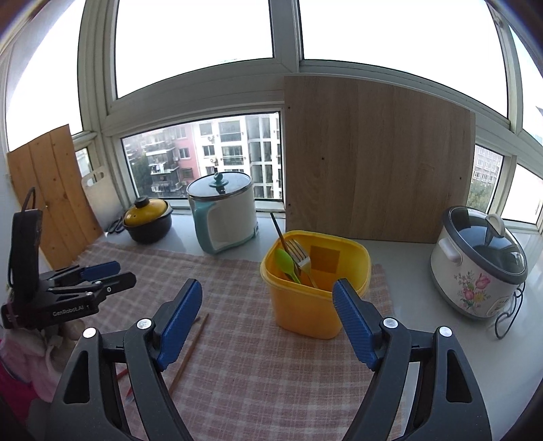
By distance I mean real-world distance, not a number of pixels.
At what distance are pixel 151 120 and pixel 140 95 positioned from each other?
4.17 inches

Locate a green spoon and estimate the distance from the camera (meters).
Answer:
[284,260], 0.304 meters

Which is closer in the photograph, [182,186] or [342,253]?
[342,253]

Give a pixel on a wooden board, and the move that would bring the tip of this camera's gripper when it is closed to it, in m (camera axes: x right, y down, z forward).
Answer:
[377,163], offset (0.262, -0.186, 0.308)

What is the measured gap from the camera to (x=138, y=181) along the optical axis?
74.8 centimetres

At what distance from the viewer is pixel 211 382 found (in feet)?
0.816

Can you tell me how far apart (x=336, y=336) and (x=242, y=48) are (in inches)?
27.60

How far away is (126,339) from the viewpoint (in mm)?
61

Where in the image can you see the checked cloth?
(238, 356)

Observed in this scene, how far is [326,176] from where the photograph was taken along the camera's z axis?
0.481 meters

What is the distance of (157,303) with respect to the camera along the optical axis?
378 mm

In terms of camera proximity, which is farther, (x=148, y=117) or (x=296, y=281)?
(x=148, y=117)

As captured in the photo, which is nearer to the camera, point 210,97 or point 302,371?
point 302,371

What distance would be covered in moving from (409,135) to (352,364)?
50.3 centimetres

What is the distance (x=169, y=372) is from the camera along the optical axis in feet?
0.832

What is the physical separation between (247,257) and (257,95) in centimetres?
40.7

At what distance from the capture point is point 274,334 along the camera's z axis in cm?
32.3

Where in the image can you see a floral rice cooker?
(479,268)

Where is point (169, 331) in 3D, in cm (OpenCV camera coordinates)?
(-4.1, 4.4, 7.2)

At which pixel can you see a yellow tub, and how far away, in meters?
(317,302), 0.239 meters

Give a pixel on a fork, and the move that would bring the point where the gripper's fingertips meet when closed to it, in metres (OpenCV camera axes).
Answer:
(300, 258), offset (0.050, 0.014, 0.187)

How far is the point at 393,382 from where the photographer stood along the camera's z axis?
0.142ft

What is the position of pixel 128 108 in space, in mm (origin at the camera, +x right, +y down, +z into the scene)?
(-471, -398, 508)
